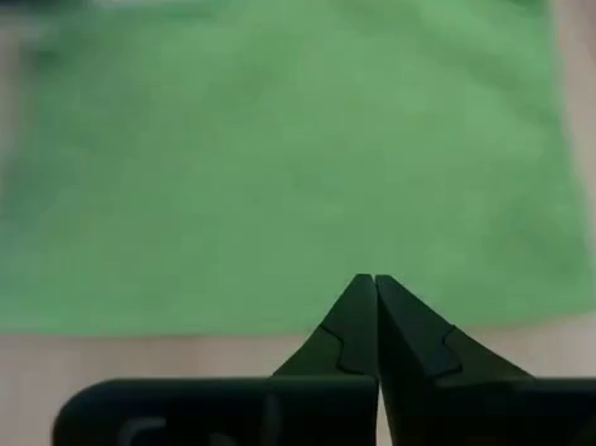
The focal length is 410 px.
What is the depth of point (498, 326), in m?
0.183
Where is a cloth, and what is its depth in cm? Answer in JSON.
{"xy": [293, 155], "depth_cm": 20.8}
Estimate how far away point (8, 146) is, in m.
0.222
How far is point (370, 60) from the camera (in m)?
0.217
